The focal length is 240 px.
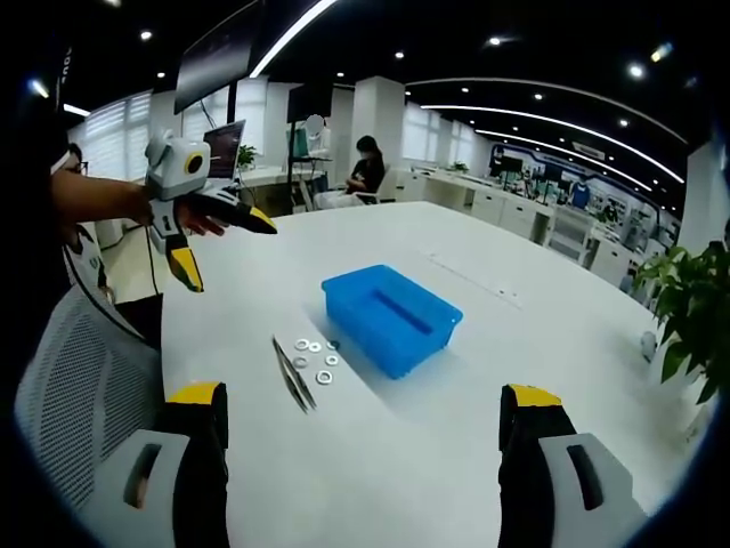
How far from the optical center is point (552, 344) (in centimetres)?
31.5

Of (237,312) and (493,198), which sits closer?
(237,312)

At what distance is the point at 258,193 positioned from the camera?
2318 mm

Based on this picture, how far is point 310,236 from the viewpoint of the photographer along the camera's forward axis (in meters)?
0.630

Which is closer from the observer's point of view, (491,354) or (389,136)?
(491,354)

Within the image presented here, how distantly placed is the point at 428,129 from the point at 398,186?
1953 millimetres

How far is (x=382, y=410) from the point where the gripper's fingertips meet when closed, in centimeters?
12.5

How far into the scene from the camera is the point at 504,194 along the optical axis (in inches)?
86.17

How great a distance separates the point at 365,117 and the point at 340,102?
2.181 feet

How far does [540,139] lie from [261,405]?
646.5cm

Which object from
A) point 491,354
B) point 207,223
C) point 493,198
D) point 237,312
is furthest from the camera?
point 493,198

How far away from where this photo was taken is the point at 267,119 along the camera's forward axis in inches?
122.01

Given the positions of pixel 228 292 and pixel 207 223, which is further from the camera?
pixel 228 292

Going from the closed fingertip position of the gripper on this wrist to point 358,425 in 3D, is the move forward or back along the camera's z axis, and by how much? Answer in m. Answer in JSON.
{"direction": "forward", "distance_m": 0.083}

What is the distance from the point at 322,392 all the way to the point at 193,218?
0.276 meters

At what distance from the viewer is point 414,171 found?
3.174 meters

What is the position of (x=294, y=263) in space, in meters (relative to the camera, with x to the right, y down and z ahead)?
(-0.152, -0.035, 0.492)

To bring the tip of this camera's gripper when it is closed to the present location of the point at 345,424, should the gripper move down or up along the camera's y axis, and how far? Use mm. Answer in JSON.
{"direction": "down", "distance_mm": 81}

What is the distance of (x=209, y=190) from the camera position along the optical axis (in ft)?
0.822

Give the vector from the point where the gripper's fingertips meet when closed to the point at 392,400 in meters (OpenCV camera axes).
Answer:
(0.024, 0.069, 0.112)

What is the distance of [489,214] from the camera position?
238.4 cm

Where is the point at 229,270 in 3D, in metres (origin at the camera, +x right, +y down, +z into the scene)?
(-0.284, -0.020, 0.444)

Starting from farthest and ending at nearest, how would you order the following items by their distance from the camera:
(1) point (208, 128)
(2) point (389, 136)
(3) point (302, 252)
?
(2) point (389, 136), (1) point (208, 128), (3) point (302, 252)

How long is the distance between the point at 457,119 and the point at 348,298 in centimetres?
629.3

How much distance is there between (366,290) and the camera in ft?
1.308

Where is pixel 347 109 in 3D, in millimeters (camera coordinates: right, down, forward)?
(-366, -3206, 3708)

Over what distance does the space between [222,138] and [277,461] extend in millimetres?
984
